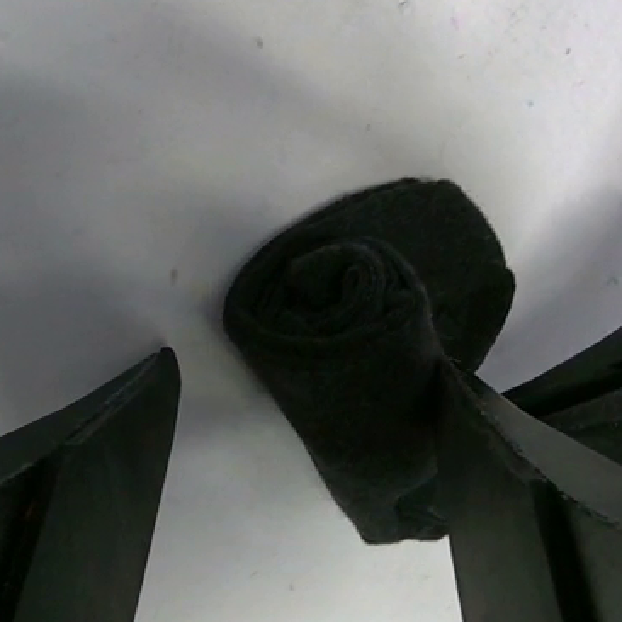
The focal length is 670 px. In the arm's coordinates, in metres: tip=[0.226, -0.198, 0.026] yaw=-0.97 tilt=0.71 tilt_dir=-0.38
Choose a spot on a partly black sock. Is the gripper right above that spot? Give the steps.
Partly black sock: at (390, 282)
Where the gripper would land: (302, 370)
Gap right in the image ~ 0.021 m
Gap up in the image ~ 0.017 m
Image right, in the arm's axes = (cos(yaw), sin(yaw)) = (cos(-0.97), sin(-0.97)) = (0.565, -0.825)
Image up, in the arm's axes = (-sin(yaw), cos(yaw)) = (0.825, 0.565)
Move = gap right * image right + gap up * image up = 0.021 * (0.565, -0.825) + 0.017 * (0.825, 0.565) = (0.026, -0.008) m
Target = tip + move = (0.226, -0.198) + (0.026, -0.008) = (0.252, -0.206) m
Length of the move = sqrt(0.026**2 + (-0.008)**2) = 0.027 m
Lined up (within 0.02 m)? 0.027 >= 0.02, so no
